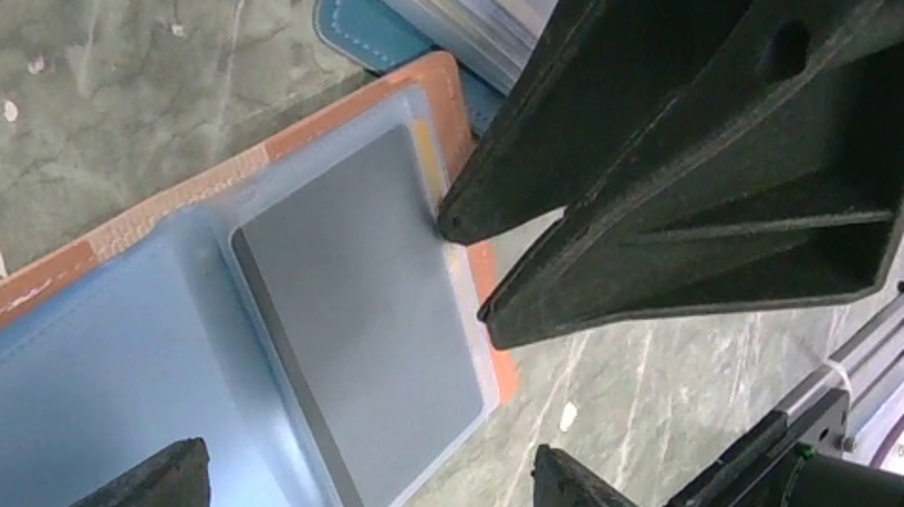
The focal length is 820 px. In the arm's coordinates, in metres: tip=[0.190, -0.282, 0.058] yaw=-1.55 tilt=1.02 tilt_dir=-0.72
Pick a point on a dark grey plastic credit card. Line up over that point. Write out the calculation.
Dark grey plastic credit card: pixel (360, 332)
Going straight down, the gripper lands at: (251, 423)
Offset right in the image: about 0.030 m
Offset up in the image: about 0.016 m
Image right, in the arm's axes = (cos(yaw), sin(yaw)) = (cos(-1.55), sin(-1.55)) = (0.021, -1.000)
Image up, in the arm's axes = (-sin(yaw), cos(yaw)) = (1.000, 0.021)
Move = offset right * image right + offset up * image up = 0.030 * (0.021, -1.000) + 0.016 * (1.000, 0.021) = (0.017, -0.030) m
Target = tip + move = (0.190, -0.282) + (0.017, -0.030) = (0.207, -0.312) m
Length of the move = sqrt(0.017^2 + (-0.030)^2) = 0.034 m
Lined up to begin with (within 0.02 m)? 0.034 >= 0.02, so no
